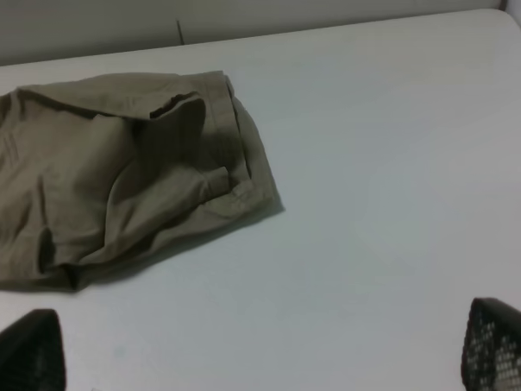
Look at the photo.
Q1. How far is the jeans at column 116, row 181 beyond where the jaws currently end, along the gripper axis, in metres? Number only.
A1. 0.361

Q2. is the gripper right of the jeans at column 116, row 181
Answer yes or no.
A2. yes

